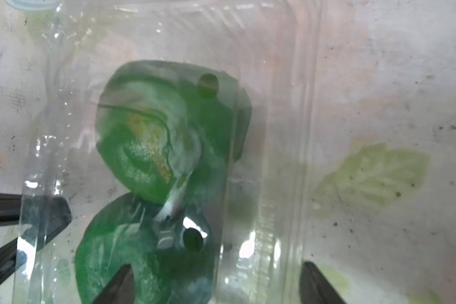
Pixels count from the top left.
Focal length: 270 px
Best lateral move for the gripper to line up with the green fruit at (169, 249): left.
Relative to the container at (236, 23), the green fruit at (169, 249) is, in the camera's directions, 36 millimeters to the left, 118 millimeters down and 65 millimeters back.
